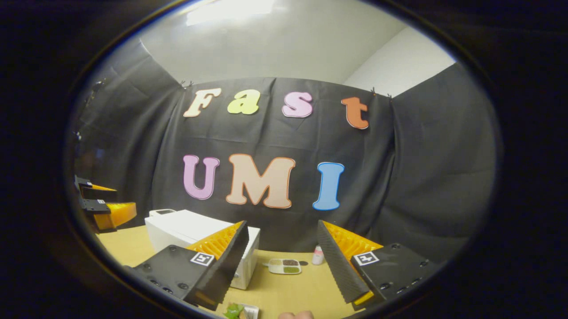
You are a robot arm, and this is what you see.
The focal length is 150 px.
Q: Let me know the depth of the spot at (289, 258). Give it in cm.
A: Looks like 66.6 cm.
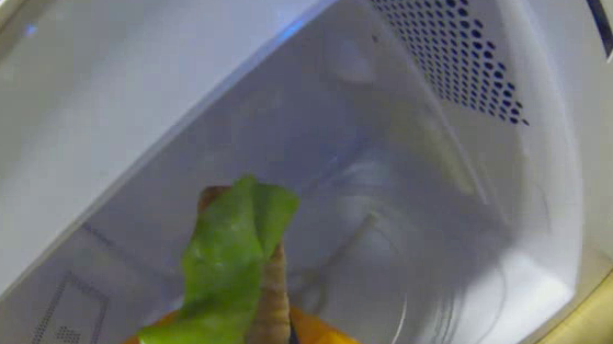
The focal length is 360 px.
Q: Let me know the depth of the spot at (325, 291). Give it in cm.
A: Looks like 23.1 cm.
